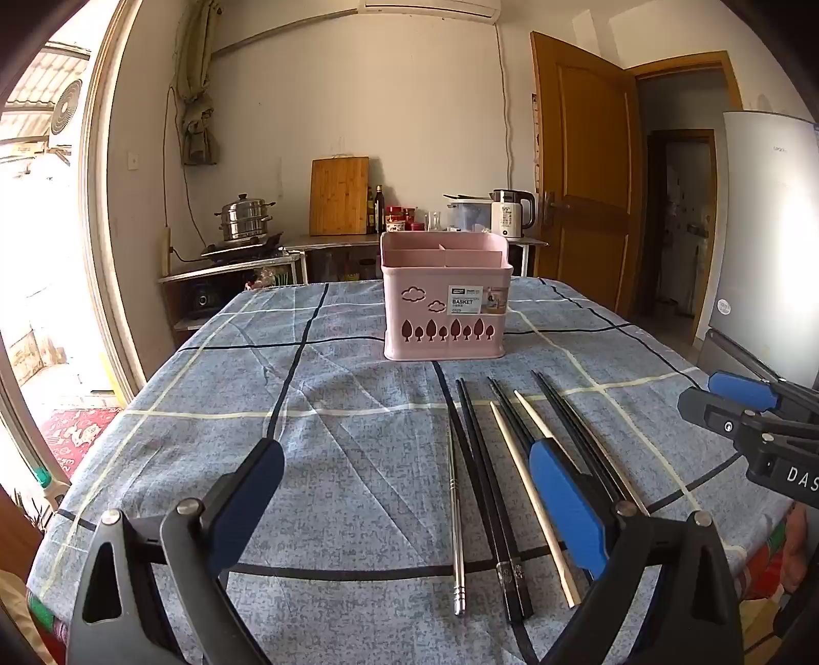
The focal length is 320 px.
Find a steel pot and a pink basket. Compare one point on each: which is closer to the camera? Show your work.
Steel pot: pixel (245, 218), depth ≈ 122.6 cm
Pink basket: pixel (445, 282), depth ≈ 33.2 cm
Compare the depths: 33.2 < 122.6
Closer to the camera: pink basket
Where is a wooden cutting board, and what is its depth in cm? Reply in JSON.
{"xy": [339, 181], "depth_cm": 146.2}
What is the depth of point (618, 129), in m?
1.127
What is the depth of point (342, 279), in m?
1.603
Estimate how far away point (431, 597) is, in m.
0.128
